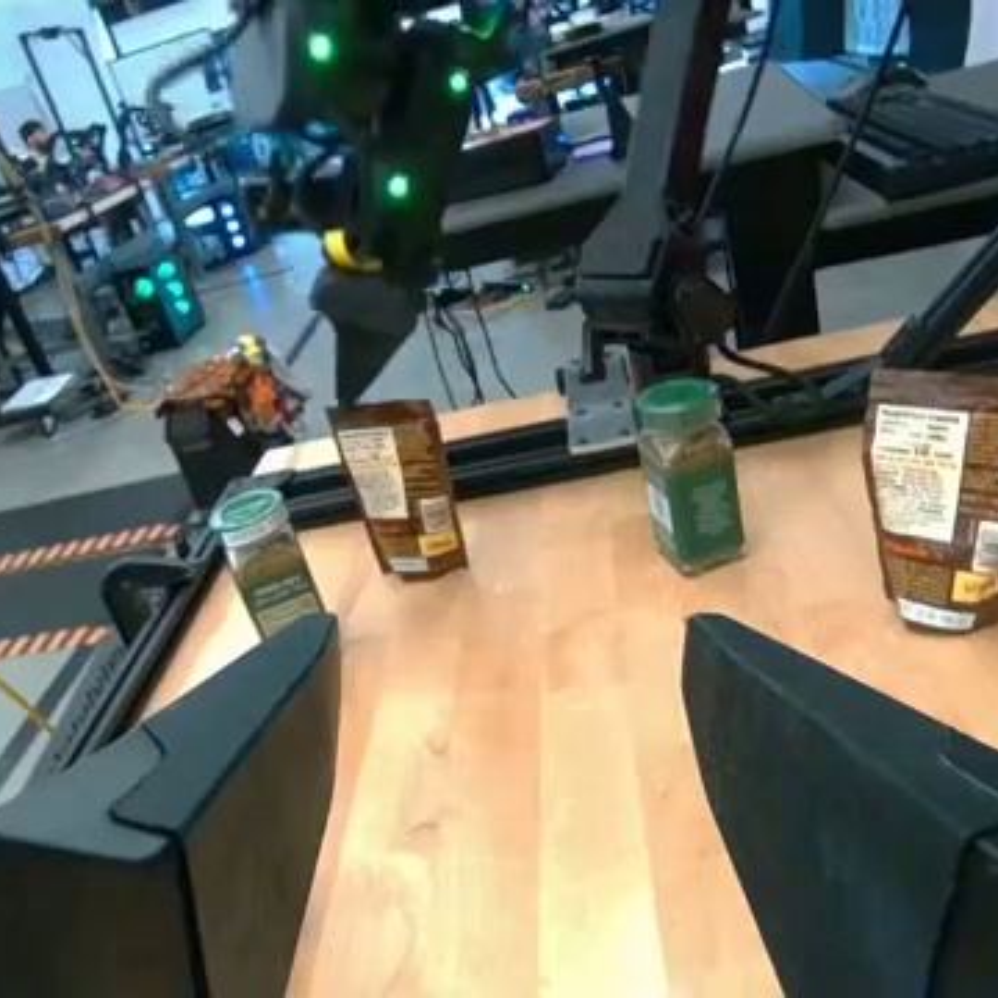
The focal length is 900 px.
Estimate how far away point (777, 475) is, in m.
0.601
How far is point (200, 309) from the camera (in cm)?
486.1
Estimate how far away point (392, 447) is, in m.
0.560
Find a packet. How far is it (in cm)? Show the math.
Pixel: (960, 428)
Opposite edges: (943, 631), (964, 374)
Size in the image = sqrt((964 - 943)**2 + (631 - 374)**2) = 258 px
Actual size ~ 12.2 cm
Distance = focal length * actual size / size in the image = 900 * 12.2 / 258 = 42.6 cm
